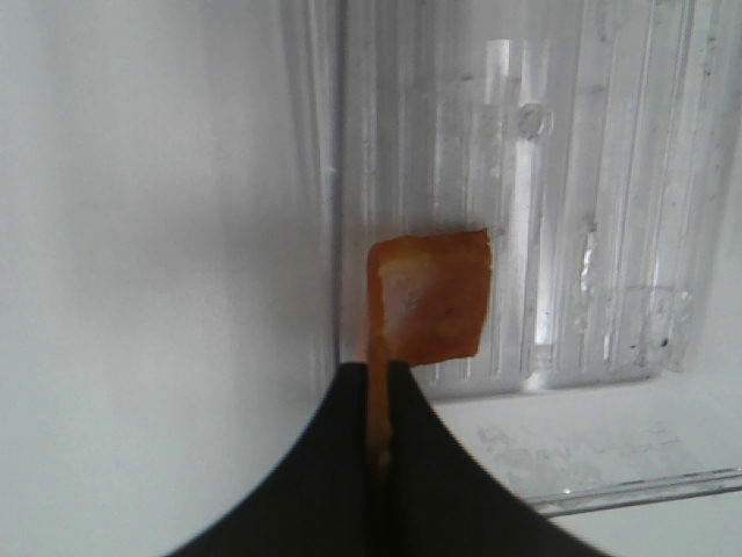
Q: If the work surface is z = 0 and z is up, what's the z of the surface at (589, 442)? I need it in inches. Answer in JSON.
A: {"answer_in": 1.1}
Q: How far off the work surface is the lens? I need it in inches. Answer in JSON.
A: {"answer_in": 6.7}
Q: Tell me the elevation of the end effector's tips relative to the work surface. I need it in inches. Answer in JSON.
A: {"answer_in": 2.5}
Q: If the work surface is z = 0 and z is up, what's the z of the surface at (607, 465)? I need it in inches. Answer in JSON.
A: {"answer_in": 1.5}
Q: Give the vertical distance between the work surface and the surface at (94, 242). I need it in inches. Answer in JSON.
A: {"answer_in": 0.0}
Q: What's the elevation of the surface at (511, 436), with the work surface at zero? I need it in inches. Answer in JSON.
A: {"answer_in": 0.8}
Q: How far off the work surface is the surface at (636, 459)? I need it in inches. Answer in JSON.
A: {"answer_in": 1.5}
